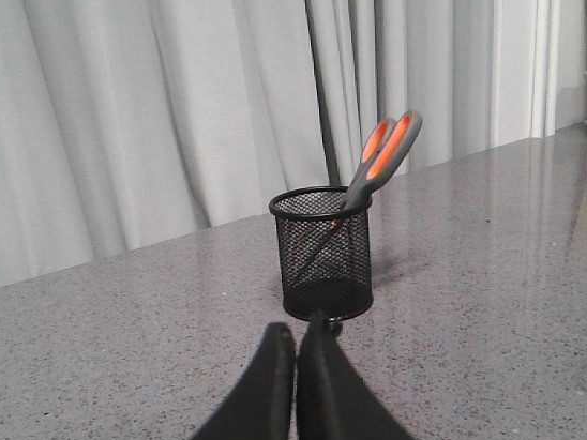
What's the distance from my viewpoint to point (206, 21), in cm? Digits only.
64.9
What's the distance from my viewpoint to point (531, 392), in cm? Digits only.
34.2
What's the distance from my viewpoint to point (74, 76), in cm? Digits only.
59.9
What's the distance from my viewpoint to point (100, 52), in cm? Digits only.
58.2
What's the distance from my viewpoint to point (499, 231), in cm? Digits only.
61.4
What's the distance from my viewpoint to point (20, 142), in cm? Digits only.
55.2
